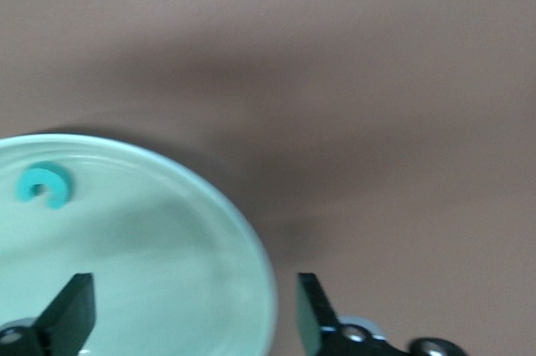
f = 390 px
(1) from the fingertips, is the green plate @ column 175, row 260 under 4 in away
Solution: yes
